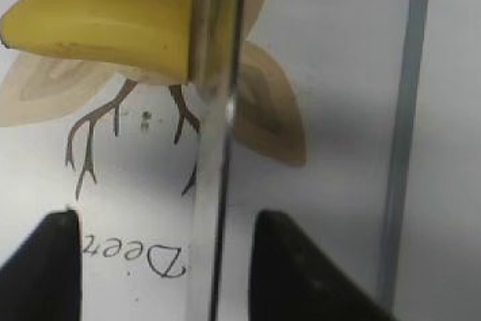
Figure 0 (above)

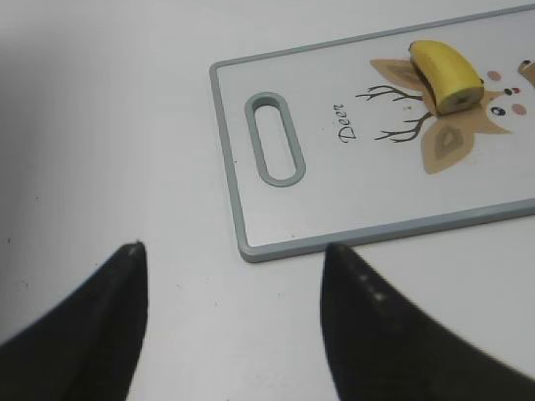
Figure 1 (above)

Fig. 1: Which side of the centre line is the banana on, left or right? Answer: right
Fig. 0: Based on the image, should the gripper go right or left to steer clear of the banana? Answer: right
